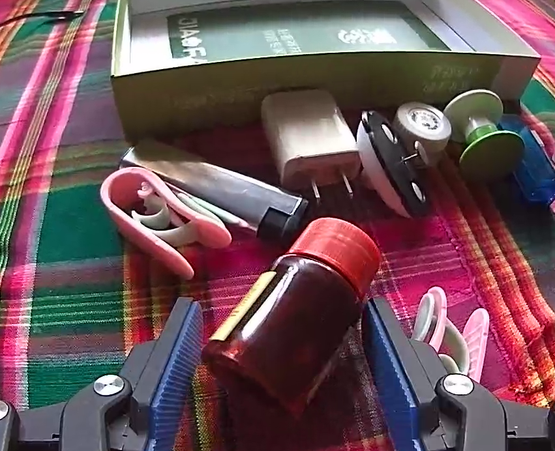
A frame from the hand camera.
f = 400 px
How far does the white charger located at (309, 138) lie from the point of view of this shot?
The white charger located at (309, 138) sits about 0.154 m away.

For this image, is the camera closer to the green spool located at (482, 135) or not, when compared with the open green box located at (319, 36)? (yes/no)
yes

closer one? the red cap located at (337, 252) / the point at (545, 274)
Should be the red cap located at (337, 252).

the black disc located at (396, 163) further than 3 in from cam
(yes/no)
yes

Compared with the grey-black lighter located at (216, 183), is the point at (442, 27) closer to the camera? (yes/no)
no

